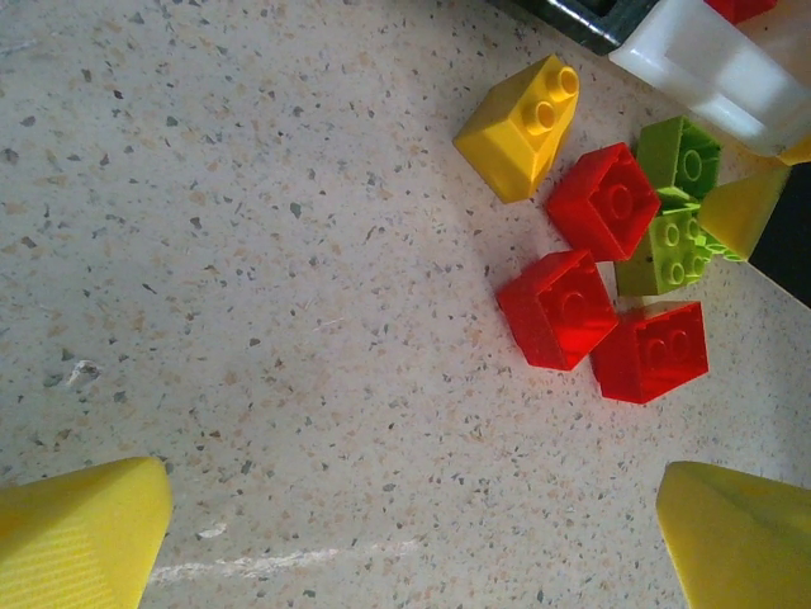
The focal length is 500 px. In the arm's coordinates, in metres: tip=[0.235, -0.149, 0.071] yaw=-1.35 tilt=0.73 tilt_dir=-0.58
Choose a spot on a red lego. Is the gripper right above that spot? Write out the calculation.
Red lego: at (559, 311)
Where the gripper would land: (301, 422)
Offset right in the image ~ 0.083 m
Offset up in the image ~ 0.033 m
Image right, in the arm's axes = (cos(yaw), sin(yaw)) = (cos(-1.35), sin(-1.35)) = (0.219, -0.976)
Image up, in the arm's axes = (-sin(yaw), cos(yaw)) = (0.976, 0.219)
Move = offset right * image right + offset up * image up = 0.083 * (0.219, -0.976) + 0.033 * (0.976, 0.219) = (0.050, -0.074) m
New position = tip + move = (0.235, -0.149) + (0.050, -0.074) = (0.285, -0.223) m
Length of the move = sqrt(0.050**2 + (-0.074)**2) = 0.089 m
Lined up (within 0.02 m)? 0.089 >= 0.02, so no
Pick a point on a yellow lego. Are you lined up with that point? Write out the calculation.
Yellow lego: at (511, 140)
Where the gripper would land: (301, 422)
Offset right in the image ~ 0.058 m
Offset up in the image ~ 0.086 m
Image right, in the arm's axes = (cos(yaw), sin(yaw)) = (cos(-1.35), sin(-1.35)) = (0.219, -0.976)
Image up, in the arm's axes = (-sin(yaw), cos(yaw)) = (0.976, 0.219)
Move = offset right * image right + offset up * image up = 0.058 * (0.219, -0.976) + 0.086 * (0.976, 0.219) = (0.097, -0.038) m
New position = tip + move = (0.235, -0.149) + (0.097, -0.038) = (0.332, -0.187) m
Length of the move = sqrt(0.097**2 + (-0.038)**2) = 0.104 m
Lined up (within 0.02 m)? 0.104 >= 0.02, so no
